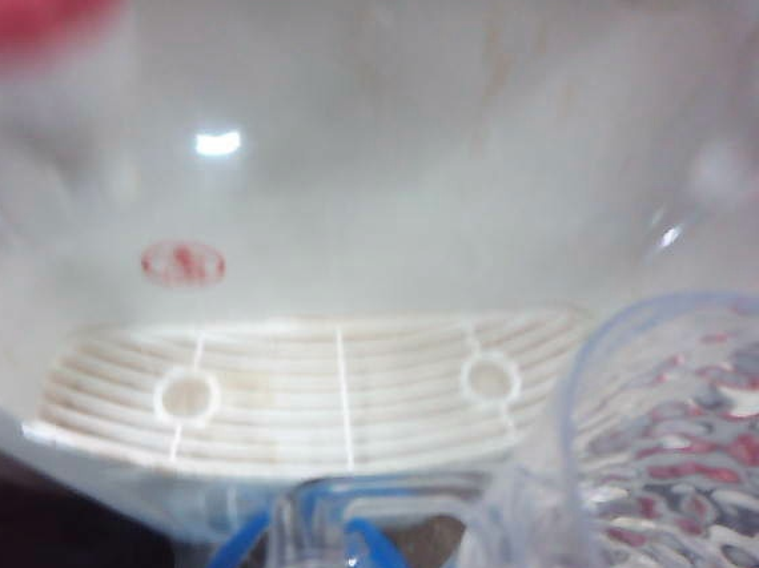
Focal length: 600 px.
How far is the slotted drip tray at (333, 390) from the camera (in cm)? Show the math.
True size ~ 6.2 cm
Opposite edges: (303, 320), (309, 477)
Size in the image = sqrt((309 - 303)**2 + (477 - 320)**2) = 157 px
Distance = focal length * true size / size in the image = 600 * 6.2 / 157 = 23.7 cm
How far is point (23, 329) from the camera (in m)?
0.20
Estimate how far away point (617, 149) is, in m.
0.16
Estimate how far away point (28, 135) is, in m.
0.14
